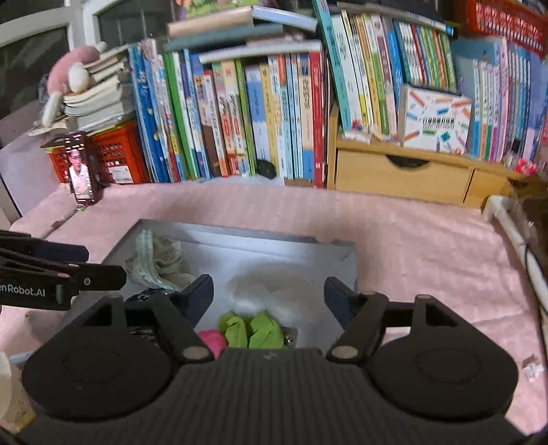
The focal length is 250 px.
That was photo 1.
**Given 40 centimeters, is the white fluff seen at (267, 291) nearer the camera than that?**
Yes

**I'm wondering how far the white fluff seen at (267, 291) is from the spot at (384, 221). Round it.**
Roughly 22 centimeters

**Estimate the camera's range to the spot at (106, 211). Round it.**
Roughly 43 centimeters

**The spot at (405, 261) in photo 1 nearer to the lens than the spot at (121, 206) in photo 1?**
Yes

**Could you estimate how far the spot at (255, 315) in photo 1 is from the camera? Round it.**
Roughly 20 centimeters

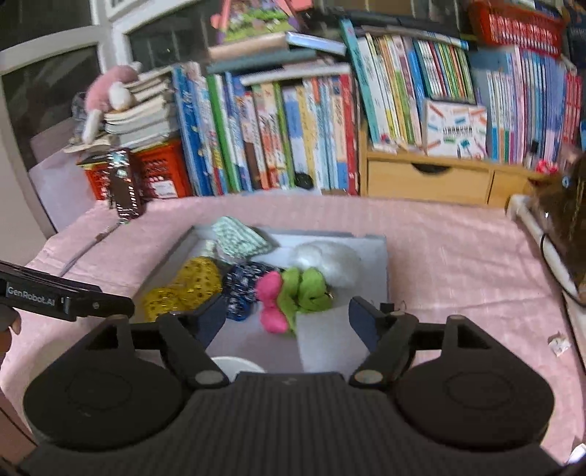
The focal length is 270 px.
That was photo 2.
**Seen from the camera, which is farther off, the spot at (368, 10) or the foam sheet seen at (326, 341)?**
The spot at (368, 10)

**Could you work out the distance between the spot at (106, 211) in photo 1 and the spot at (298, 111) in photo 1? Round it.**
Roughly 40 centimeters

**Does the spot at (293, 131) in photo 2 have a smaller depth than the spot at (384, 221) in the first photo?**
No

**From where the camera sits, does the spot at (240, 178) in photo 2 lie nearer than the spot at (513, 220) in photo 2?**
No

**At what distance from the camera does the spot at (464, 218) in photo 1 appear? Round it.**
Roughly 33 centimeters

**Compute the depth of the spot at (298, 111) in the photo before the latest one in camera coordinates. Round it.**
Roughly 40 centimeters

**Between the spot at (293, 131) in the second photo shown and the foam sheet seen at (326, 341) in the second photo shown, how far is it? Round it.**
Roughly 43 centimeters

